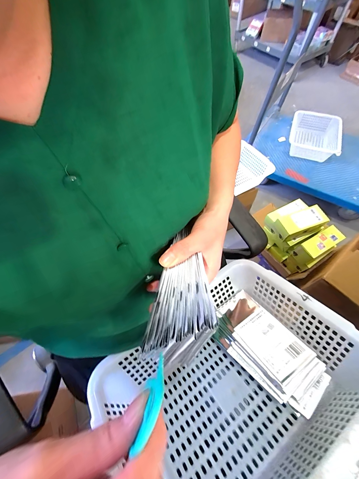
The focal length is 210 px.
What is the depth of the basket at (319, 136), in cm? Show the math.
Endpoints: (289, 136), (342, 136)
Real size ≈ 32.8 cm
Size in pixels = 342 − 289 = 53 px
Depth = focal length × real size / size in pixels = 210 × 32.8 / 53 = 130.0 cm
